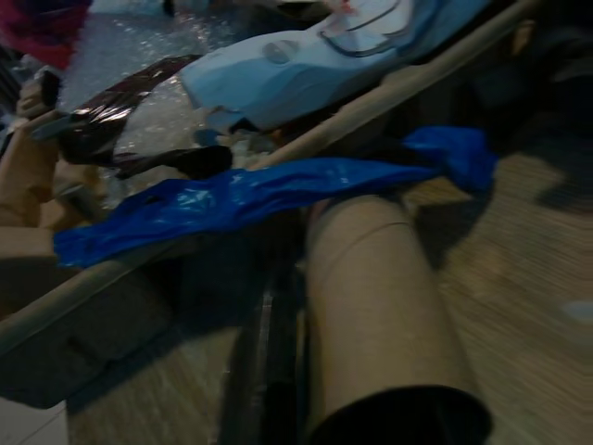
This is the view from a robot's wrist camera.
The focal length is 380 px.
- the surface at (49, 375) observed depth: 11.8 centimetres
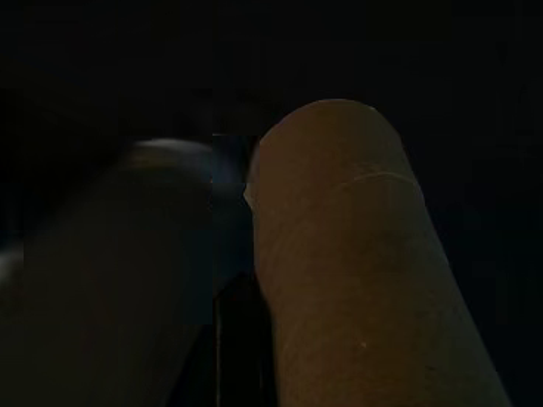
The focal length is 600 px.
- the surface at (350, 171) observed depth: 10.6 centimetres
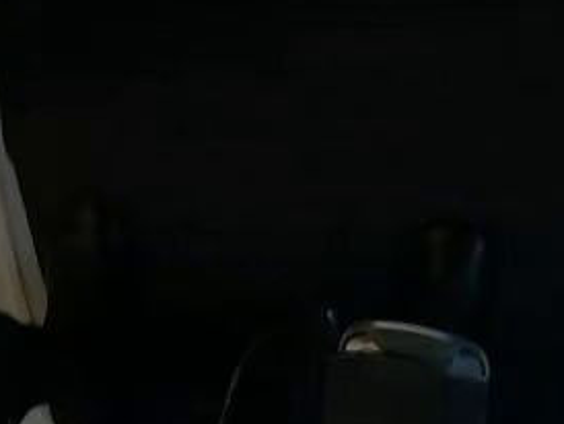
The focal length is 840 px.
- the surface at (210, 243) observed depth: 64.5 centimetres
